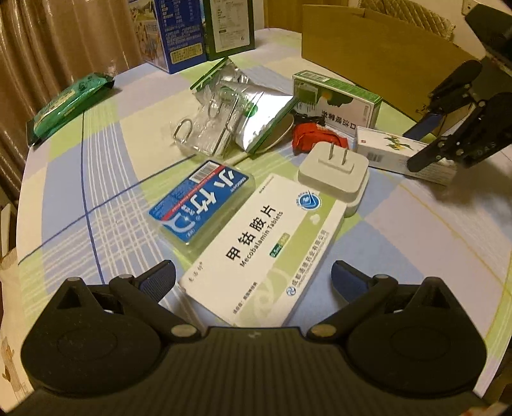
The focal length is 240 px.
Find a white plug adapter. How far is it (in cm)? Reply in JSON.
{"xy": [333, 173], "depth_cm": 19.2}
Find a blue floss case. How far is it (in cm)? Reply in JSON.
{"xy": [201, 202], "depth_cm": 17.6}
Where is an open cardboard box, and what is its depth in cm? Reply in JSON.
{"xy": [368, 51], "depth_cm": 29.1}
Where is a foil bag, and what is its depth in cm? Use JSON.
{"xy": [256, 115], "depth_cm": 24.6}
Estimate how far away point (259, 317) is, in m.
0.128
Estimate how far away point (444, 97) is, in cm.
17.9
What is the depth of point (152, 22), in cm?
33.6
